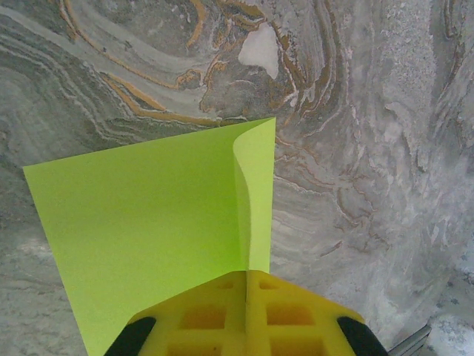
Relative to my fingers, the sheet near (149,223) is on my left.
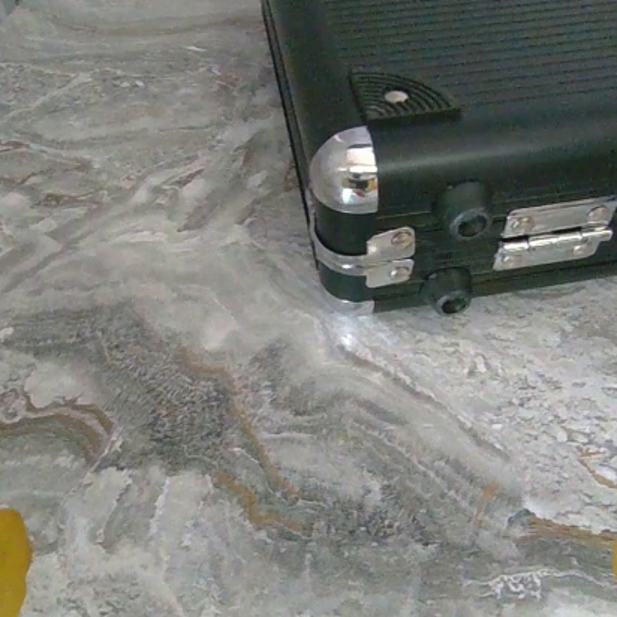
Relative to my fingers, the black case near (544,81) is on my right.
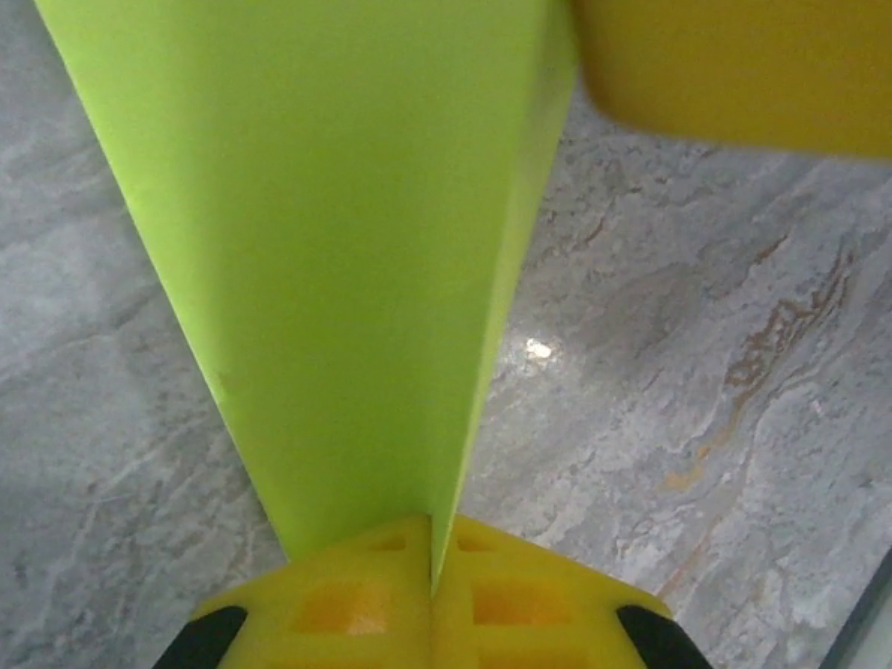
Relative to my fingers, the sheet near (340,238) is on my left.
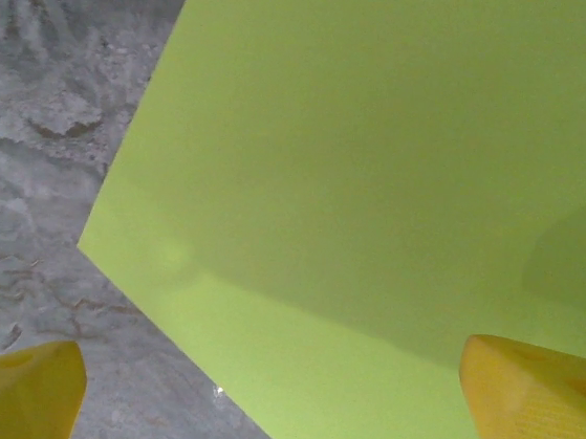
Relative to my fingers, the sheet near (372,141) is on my right.
